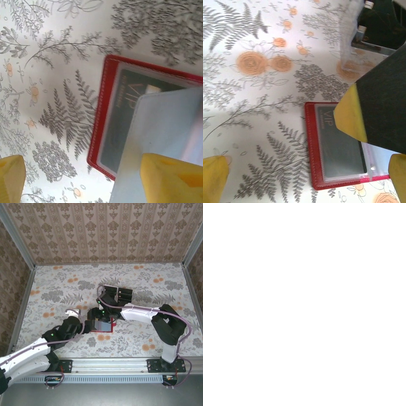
Q: How big is the sideways gap from the hand to the pale glossy pocket leaf at column 176, row 129, and which way?
A: 2.2 in right.
Q: Tool tip moves 0.38 in along its heading. Still short of the pale glossy pocket leaf at column 176, row 129 afterwards?
A: Yep.
